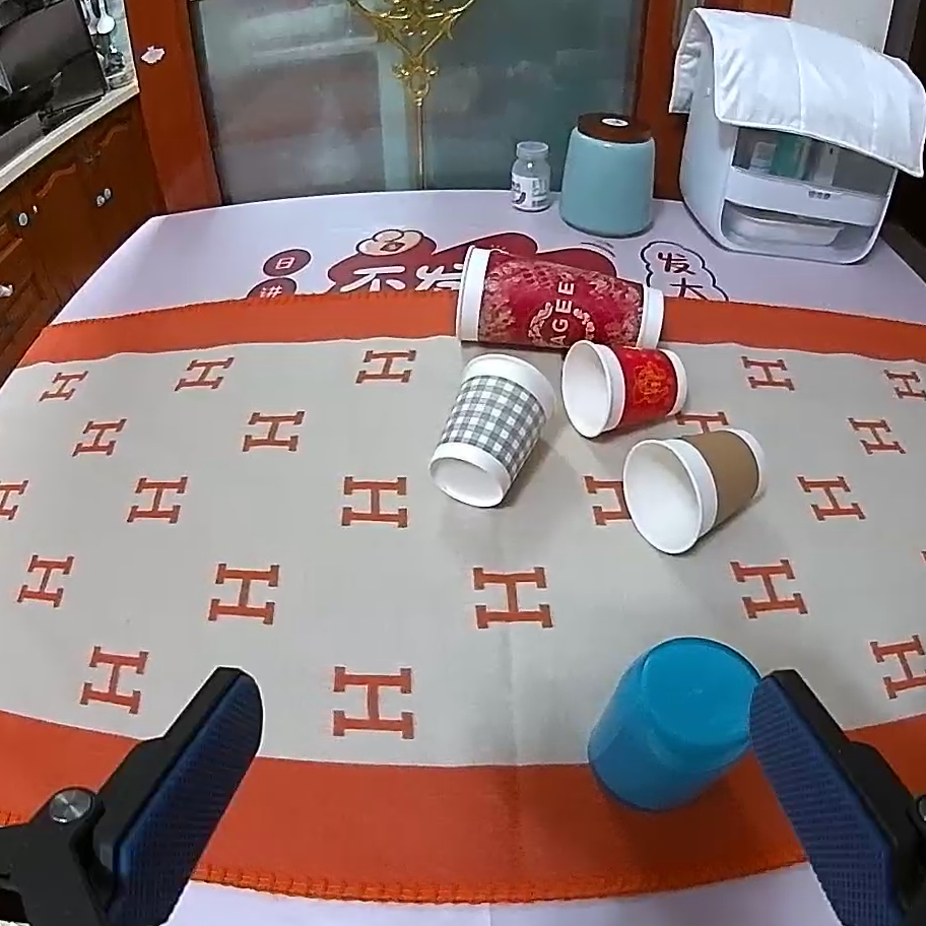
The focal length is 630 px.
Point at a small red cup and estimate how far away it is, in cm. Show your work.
Location: (611, 386)
Edges: (623, 347), (623, 427)
Span in the image = 427 - 347 = 80 px
Real span ≈ 5.8 cm
Depth = focal length * real span / span in the image = 630 * 5.8 / 80 = 45.7 cm
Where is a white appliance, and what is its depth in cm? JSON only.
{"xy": [803, 121], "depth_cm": 52.1}
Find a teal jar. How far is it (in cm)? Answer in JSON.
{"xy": [605, 198], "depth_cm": 65.7}
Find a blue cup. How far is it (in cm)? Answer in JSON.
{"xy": [673, 726], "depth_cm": 23.6}
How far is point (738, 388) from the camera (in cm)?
51.8
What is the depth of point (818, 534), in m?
0.42
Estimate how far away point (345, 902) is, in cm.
26.5
